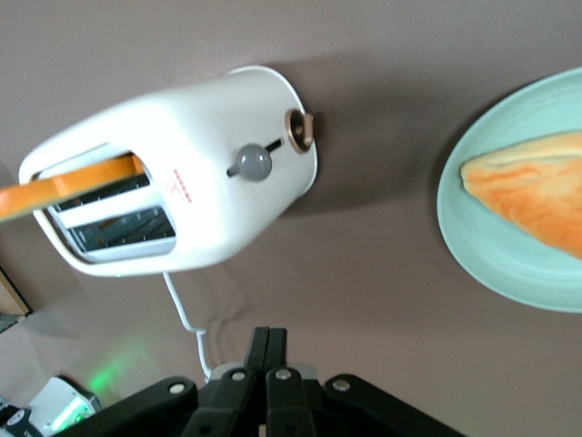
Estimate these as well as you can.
depth at pixel 230,97: 0.248 m
brown dial position in the image: 300,129
toaster position in the image: 200,164
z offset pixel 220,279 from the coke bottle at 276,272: not in this picture
